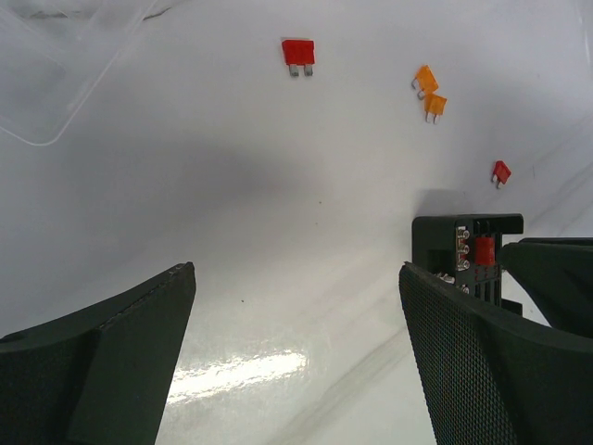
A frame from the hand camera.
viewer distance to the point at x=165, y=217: 0.17 m
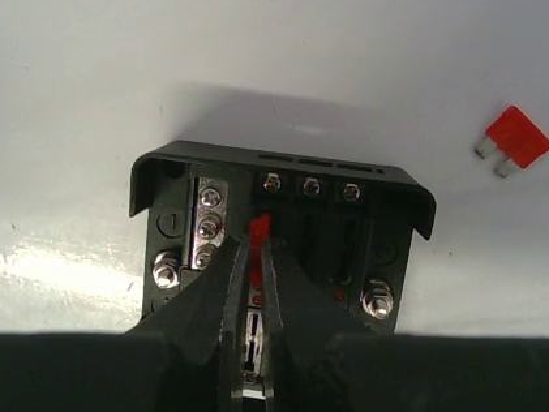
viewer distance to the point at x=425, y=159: 0.17 m
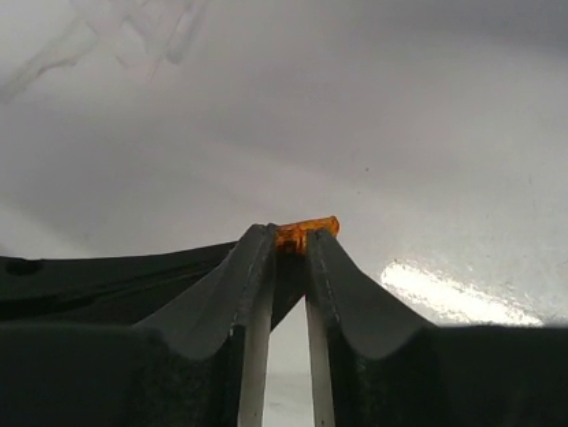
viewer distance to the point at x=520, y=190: 0.21 m
